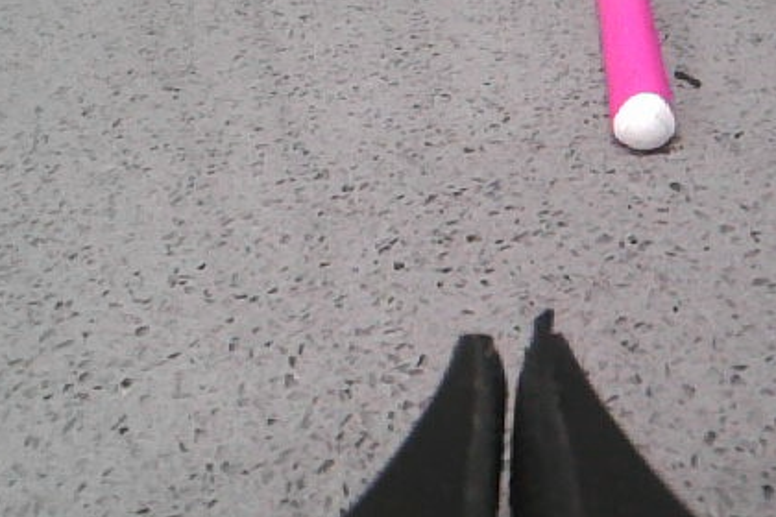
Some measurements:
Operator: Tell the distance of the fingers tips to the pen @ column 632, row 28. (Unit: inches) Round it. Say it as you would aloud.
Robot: six inches
